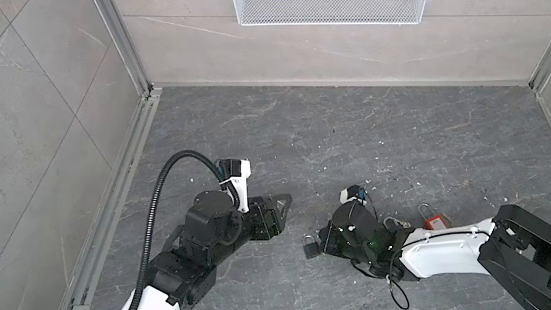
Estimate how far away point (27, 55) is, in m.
0.782
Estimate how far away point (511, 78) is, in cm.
127.1
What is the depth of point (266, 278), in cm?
87.2
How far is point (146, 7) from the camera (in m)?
1.071
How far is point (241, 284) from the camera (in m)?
0.866
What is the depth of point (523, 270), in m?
0.478
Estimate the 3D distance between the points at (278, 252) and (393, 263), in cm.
32.0
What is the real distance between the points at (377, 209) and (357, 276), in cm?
16.6
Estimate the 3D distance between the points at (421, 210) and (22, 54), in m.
0.883
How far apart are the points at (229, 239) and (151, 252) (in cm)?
11.4
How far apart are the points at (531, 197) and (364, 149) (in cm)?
42.1
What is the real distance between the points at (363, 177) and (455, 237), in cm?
46.0
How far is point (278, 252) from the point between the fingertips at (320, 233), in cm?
10.1
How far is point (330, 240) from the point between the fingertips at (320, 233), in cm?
10.6
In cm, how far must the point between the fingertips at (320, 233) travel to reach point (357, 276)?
11.9
